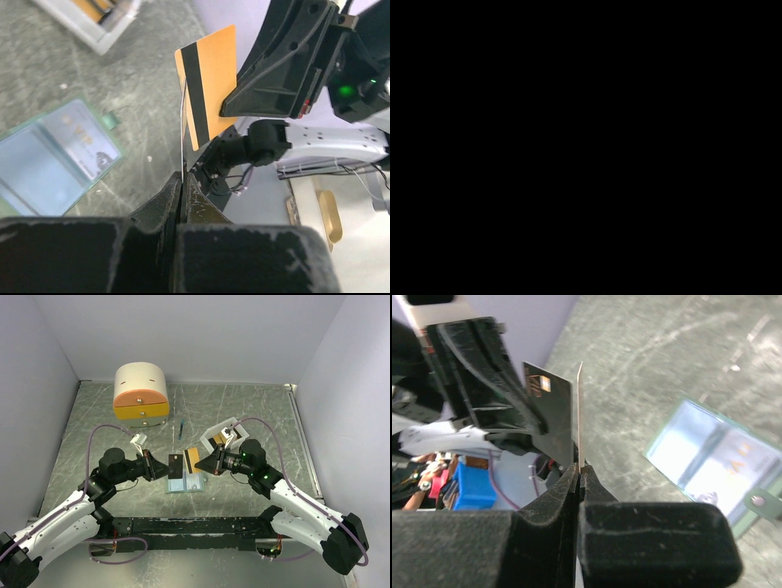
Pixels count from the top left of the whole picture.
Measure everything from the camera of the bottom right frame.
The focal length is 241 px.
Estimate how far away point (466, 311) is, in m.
0.224
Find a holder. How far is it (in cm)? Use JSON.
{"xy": [721, 454], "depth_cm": 27.4}
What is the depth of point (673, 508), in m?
0.034
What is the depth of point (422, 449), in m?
0.482
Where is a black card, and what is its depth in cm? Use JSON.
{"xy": [552, 410], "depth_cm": 19.0}
